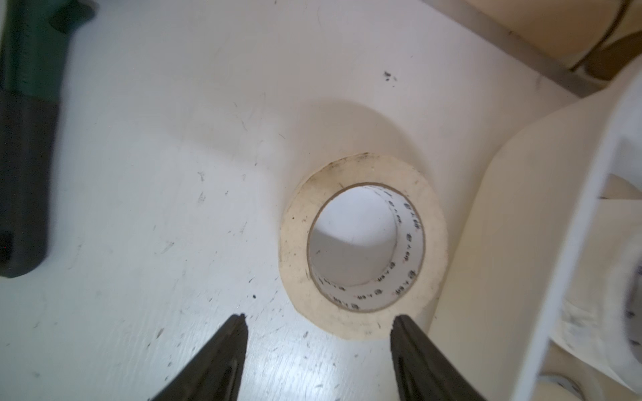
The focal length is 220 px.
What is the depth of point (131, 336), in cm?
16.3
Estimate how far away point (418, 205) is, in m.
0.150
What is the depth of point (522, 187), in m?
0.132
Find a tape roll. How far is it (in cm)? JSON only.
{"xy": [355, 311], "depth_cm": 14.9}
